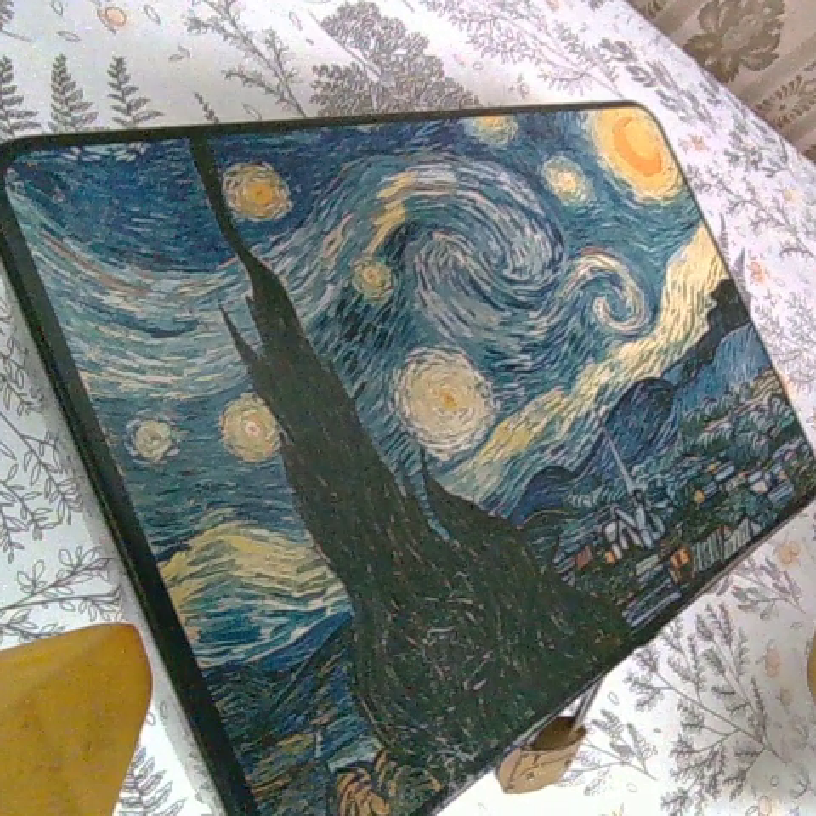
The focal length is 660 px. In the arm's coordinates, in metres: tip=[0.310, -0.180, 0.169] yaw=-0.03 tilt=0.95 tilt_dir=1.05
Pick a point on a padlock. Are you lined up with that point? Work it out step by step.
Padlock: at (539, 759)
Going straight down, the gripper lands at: (310, 651)
Gap right in the image ≈ 0.110 m
Gap up in the image ≈ -0.039 m
Image right, in the arm's axes = (cos(yaw), sin(yaw)) = (cos(-0.03), sin(-0.03)) = (1.000, -0.030)
Image up, in the arm's axes = (-sin(yaw), cos(yaw)) = (0.030, 1.000)
Move = gap right · image right + gap up · image up = 0.110 · (1.000, -0.030) + (-0.039) · (0.030, 1.000) = (0.109, -0.042) m
Target = tip + move = (0.310, -0.180) + (0.109, -0.042) = (0.419, -0.222) m
Length of the move = √(0.109² + (-0.042)²) = 0.117 m
Lined up (within 0.02 m)? 0.117 ≥ 0.02, so no
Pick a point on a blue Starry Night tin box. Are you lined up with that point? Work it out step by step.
Blue Starry Night tin box: at (408, 408)
Going straight down, the gripper lands at: (310, 651)
Gap right in the image ≈ 0.022 m
Gap up in the image ≈ 0.061 m
Image right, in the arm's axes = (cos(yaw), sin(yaw)) = (cos(-0.03), sin(-0.03)) = (1.000, -0.030)
Image up, in the arm's axes = (-sin(yaw), cos(yaw)) = (0.030, 1.000)
Move = gap right · image right + gap up · image up = 0.022 · (1.000, -0.030) + 0.061 · (0.030, 1.000) = (0.024, 0.060) m
Target = tip + move = (0.310, -0.180) + (0.024, 0.060) = (0.334, -0.120) m
Length of the move = √(0.024² + 0.060²) = 0.065 m
Lined up (within 0.02 m)? 0.065 ≥ 0.02, so no
